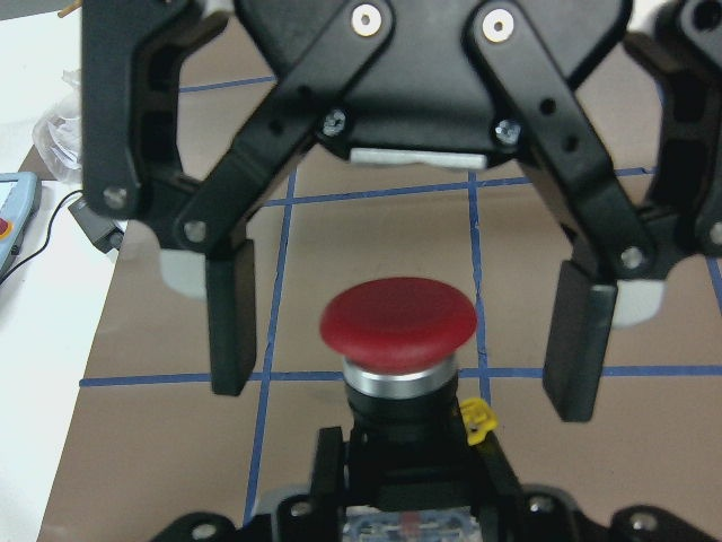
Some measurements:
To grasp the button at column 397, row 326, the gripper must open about 3.9 centimeters.
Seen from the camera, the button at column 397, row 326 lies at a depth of 12.7 centimeters.
